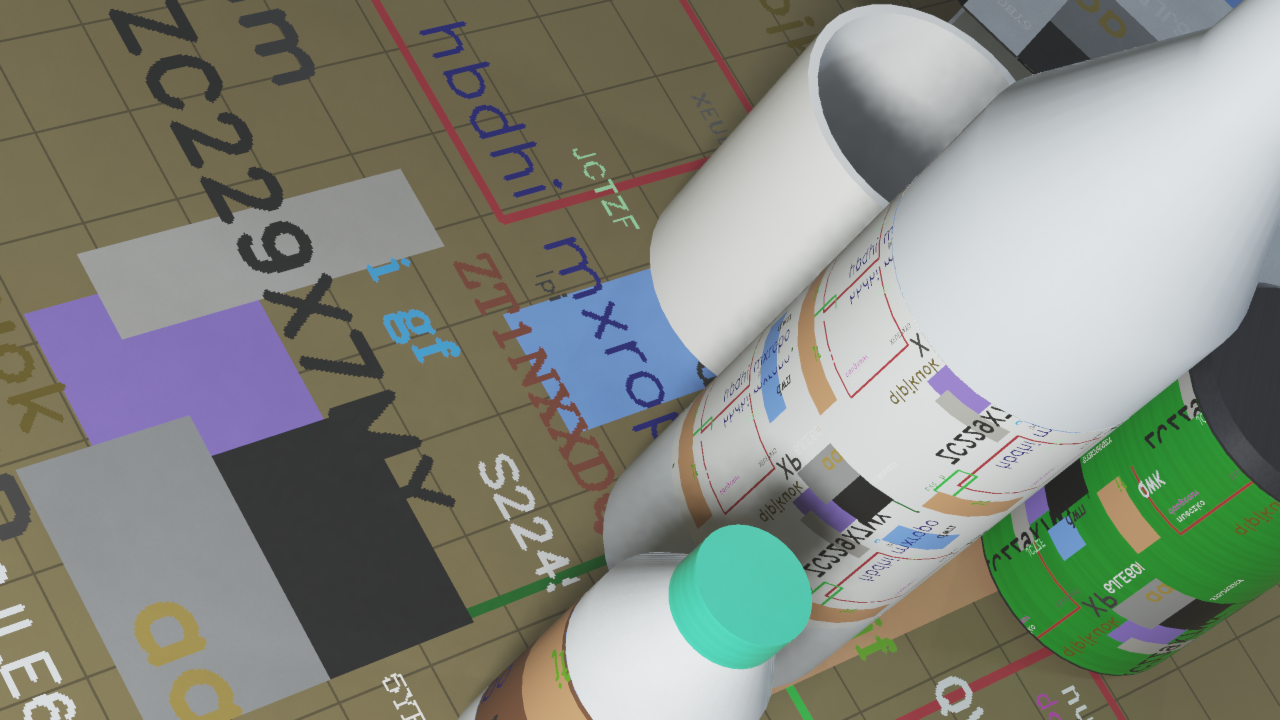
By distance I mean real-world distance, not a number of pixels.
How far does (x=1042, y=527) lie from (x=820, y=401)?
0.478 ft

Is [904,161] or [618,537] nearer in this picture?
[618,537]

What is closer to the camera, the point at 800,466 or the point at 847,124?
the point at 800,466

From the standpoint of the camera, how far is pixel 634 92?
846mm

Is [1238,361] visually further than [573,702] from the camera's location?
Yes

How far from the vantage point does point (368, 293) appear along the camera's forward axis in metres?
0.76

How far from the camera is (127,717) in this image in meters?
0.66

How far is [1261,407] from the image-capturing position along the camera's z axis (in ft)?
2.43

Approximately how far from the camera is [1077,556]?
782 millimetres

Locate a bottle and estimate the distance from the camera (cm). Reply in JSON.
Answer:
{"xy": [664, 638], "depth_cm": 62.9}

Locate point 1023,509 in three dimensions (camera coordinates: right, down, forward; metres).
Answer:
(0.110, 0.043, 0.799)

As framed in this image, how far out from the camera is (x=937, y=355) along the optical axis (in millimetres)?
636

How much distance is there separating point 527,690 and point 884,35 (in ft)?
0.75

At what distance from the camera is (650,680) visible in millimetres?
632

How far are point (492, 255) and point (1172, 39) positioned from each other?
24.5 cm

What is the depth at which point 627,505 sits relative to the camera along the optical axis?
748 mm

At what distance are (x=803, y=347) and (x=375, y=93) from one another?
183mm

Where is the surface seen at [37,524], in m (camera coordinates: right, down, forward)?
(-0.147, 0.040, 0.679)
